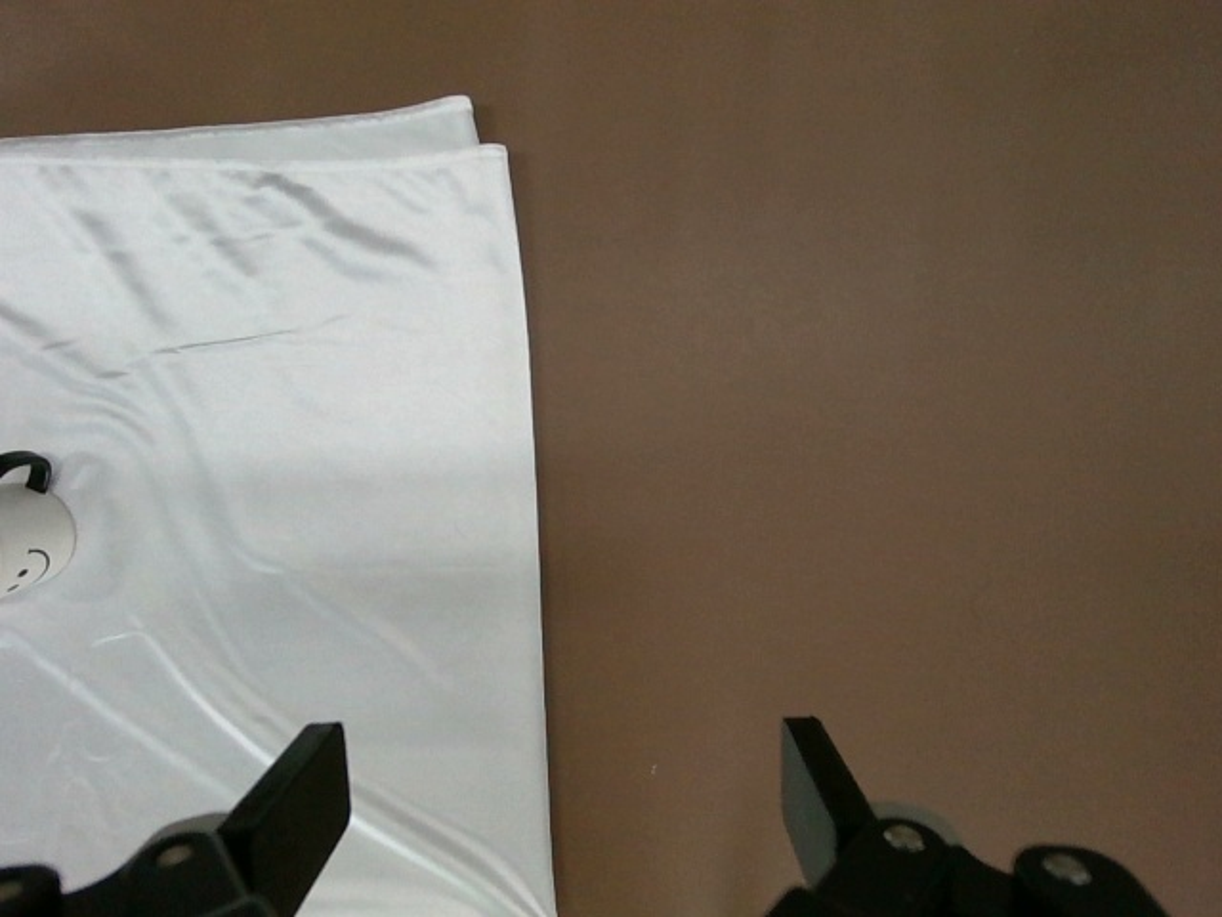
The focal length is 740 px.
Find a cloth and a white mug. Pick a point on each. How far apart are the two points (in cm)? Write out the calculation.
Cloth: pixel (264, 367), depth ≈ 60.6 cm
White mug: pixel (35, 520), depth ≈ 60.2 cm
Gap across the image ≈ 22.6 cm
Depth gap = 60.6 - 60.2 = 0.4 cm
Distance = √(gap across the image² + depth gap²) = √(22.6² + 0.4²) = 22.6 cm
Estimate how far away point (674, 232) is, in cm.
59.1
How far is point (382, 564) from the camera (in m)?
0.626
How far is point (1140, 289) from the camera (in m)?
0.593
